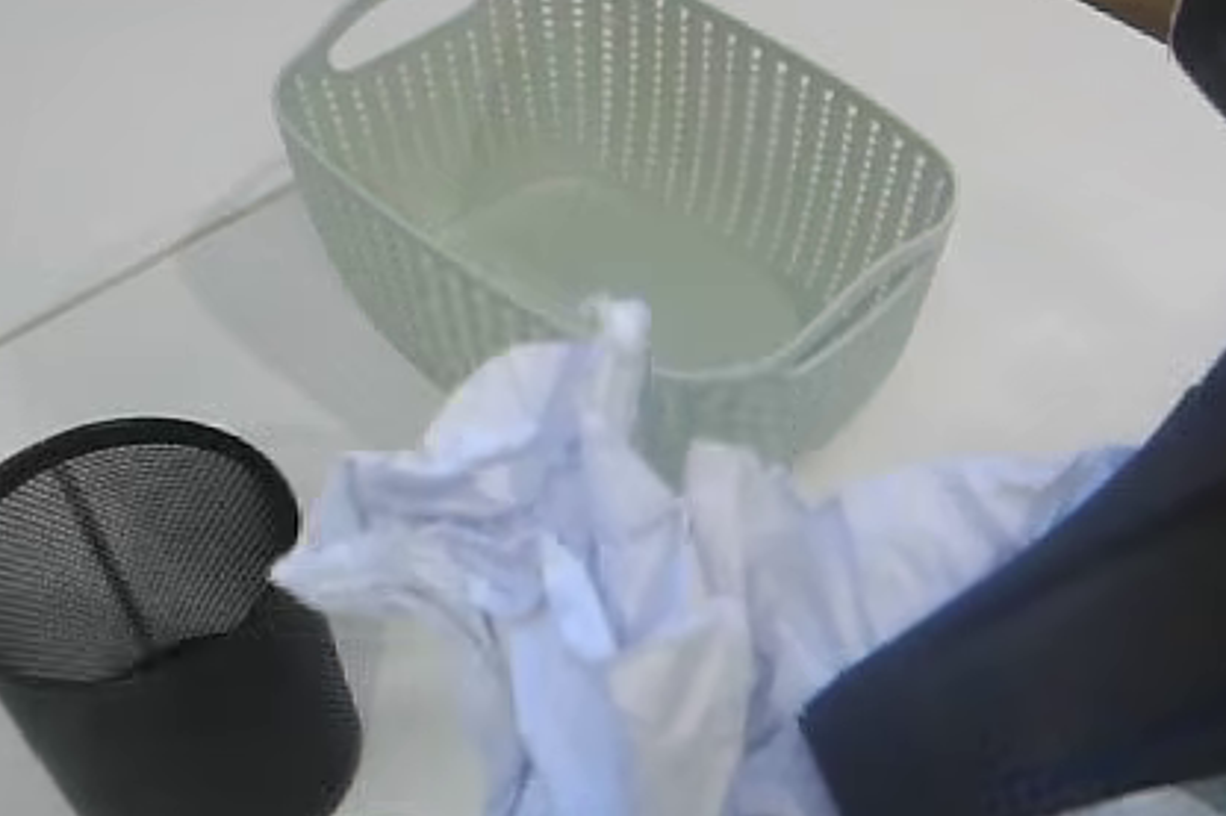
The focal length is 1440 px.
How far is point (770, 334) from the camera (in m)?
0.551
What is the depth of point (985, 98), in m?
0.658
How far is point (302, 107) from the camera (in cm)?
49.1
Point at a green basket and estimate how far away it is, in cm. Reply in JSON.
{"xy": [617, 210], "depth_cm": 58.7}
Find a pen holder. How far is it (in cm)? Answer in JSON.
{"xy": [131, 637], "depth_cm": 42.4}
